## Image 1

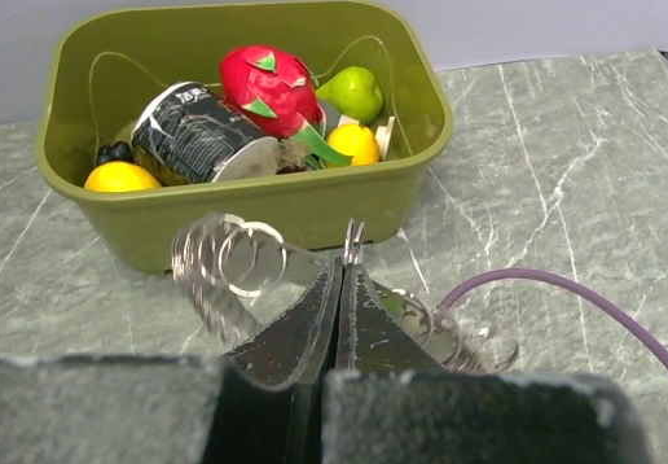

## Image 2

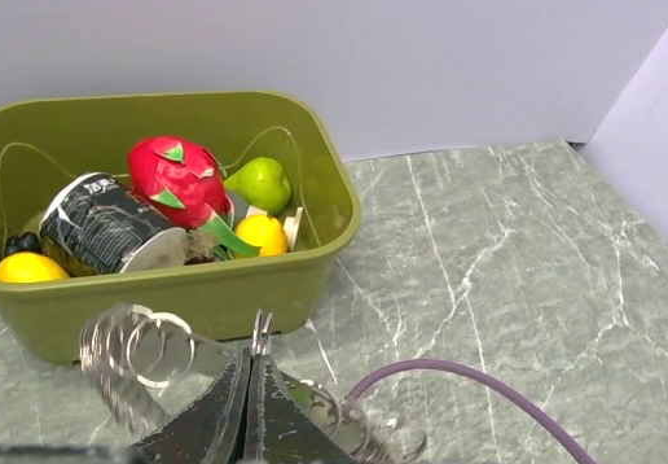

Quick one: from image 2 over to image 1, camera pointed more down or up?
down
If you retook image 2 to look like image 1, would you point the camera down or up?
down
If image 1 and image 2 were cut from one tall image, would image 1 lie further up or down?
down
